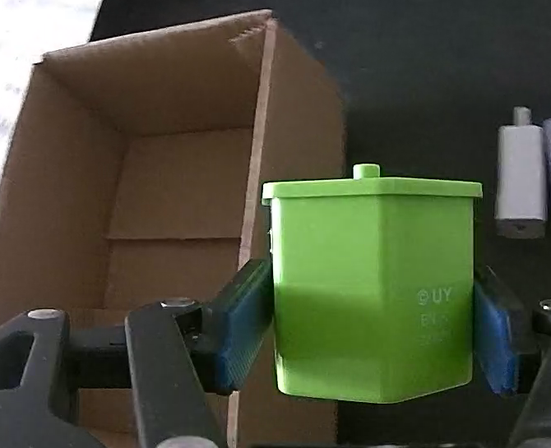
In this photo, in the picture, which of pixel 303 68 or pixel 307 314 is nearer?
pixel 307 314

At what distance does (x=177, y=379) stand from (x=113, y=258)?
0.774 ft

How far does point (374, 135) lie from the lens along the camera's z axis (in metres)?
0.266

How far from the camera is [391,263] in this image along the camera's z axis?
0.111m

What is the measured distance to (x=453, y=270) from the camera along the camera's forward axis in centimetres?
11.6

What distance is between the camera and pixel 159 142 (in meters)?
0.307

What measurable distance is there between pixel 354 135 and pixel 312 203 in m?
0.162

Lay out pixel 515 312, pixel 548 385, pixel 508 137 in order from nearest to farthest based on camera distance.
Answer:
1. pixel 548 385
2. pixel 515 312
3. pixel 508 137

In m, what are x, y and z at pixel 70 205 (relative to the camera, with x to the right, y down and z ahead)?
(-0.117, -0.007, 0.278)

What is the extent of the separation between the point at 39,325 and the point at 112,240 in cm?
21.7

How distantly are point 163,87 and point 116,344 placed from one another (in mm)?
194

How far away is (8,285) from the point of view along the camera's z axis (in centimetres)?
24.1

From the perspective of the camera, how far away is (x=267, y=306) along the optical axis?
126 mm

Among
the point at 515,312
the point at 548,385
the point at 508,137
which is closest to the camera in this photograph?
the point at 548,385

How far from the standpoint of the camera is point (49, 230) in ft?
0.871

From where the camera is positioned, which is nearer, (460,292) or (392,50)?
(460,292)

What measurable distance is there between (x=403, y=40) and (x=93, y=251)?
8.58 inches

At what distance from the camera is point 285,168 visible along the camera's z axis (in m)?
0.212

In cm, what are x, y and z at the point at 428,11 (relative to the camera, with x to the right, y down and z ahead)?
(8.7, -12.1, 26.7)

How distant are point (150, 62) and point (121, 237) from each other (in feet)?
0.356

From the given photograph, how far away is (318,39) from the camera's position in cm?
29.4

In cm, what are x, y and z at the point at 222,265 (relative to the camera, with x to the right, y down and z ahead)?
(-2.8, 2.2, 27.4)

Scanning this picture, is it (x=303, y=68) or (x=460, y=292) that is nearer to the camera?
(x=460, y=292)
